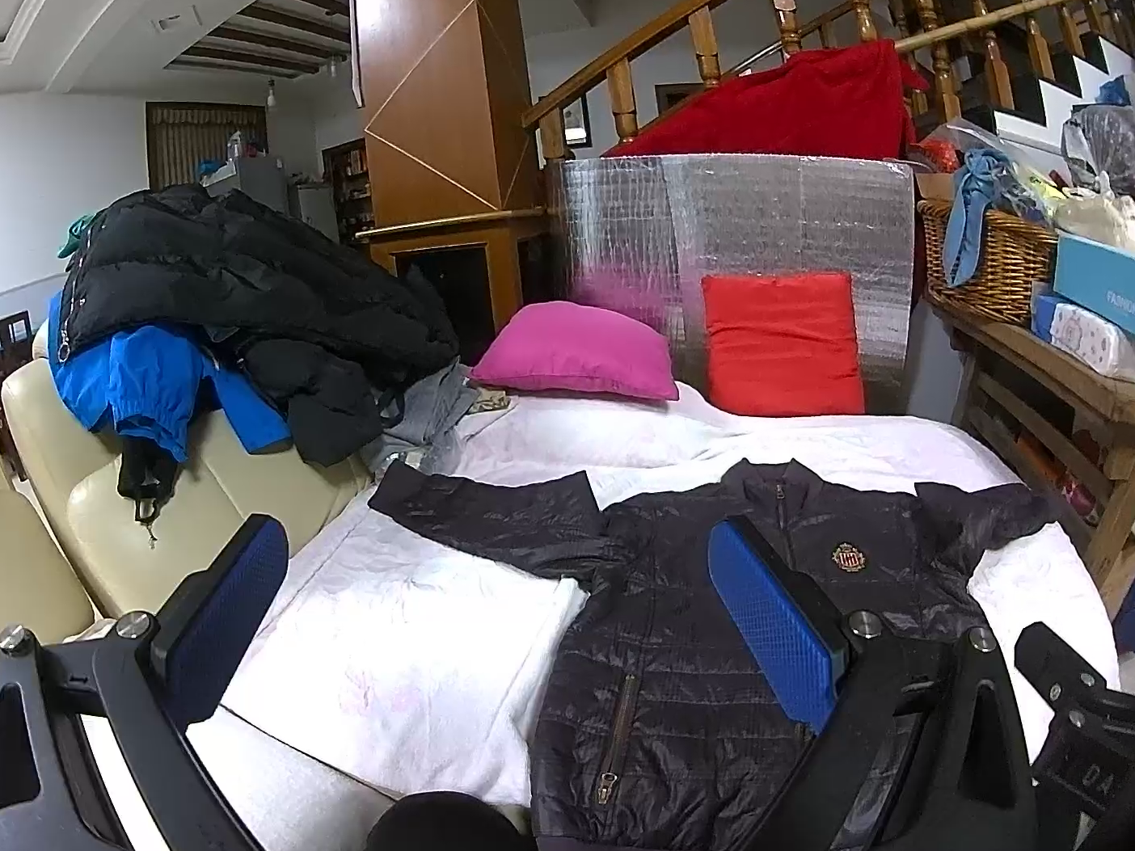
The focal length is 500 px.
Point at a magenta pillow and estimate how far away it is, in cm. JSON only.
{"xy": [571, 347], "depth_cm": 93.0}
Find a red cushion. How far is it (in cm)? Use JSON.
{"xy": [782, 335], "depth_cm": 102.7}
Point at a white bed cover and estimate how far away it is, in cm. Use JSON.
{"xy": [400, 656], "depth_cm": 49.3}
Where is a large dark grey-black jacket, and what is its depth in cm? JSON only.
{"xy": [665, 744], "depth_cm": 32.1}
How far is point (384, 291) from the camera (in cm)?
90.0
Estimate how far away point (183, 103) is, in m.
3.379
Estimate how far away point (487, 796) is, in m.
0.330
